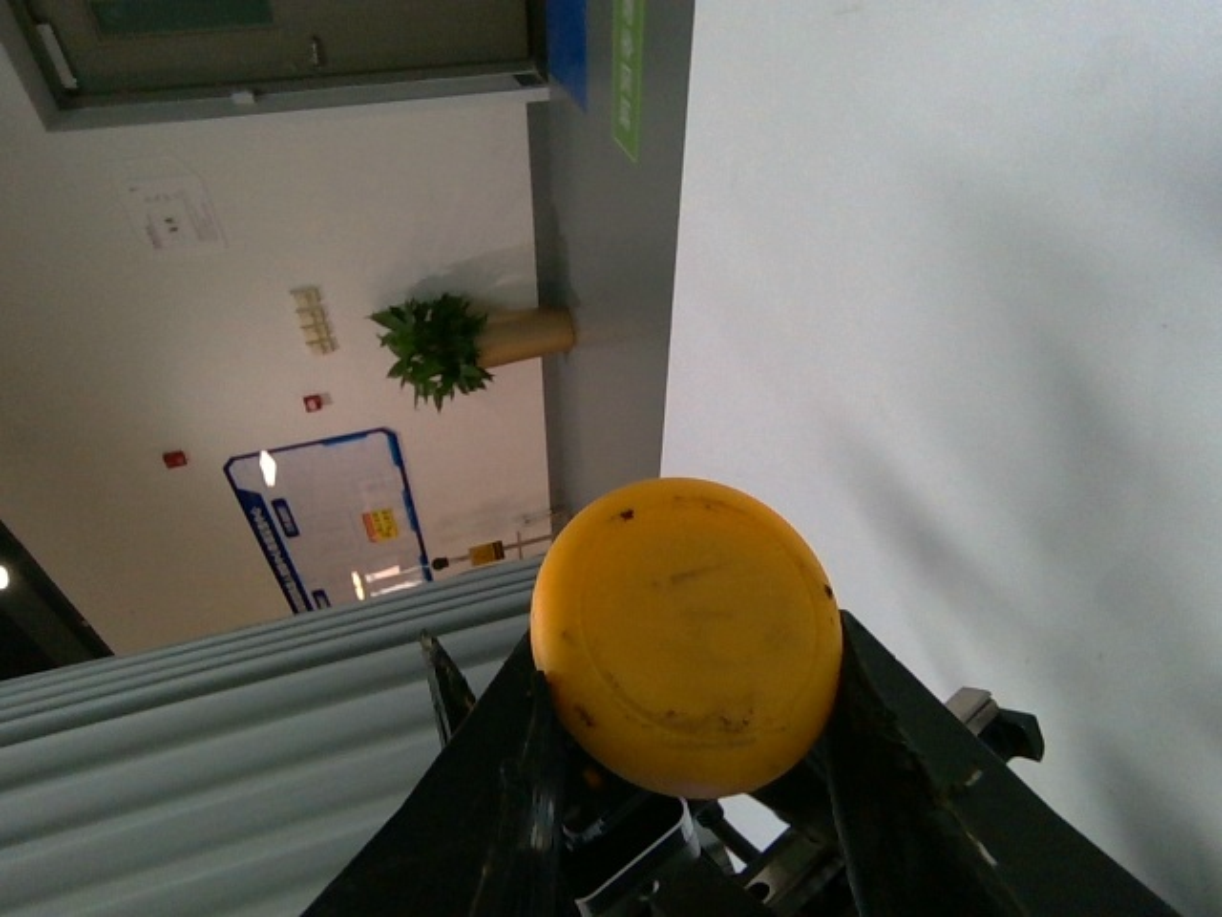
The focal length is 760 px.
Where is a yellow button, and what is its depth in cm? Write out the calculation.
Pixel: (684, 619)
Opposite edges: (659, 792), (711, 481)
Size in pixels = √((711 − 659)² + (792 − 481)²) = 315 px
Physical size ≈ 3.5 cm
Depth = focal length × physical size ÷ size in pixels = 760 × 3.5 ÷ 315 = 8.4 cm
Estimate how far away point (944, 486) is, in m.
0.27
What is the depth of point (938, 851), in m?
0.06
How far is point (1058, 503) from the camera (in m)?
0.22
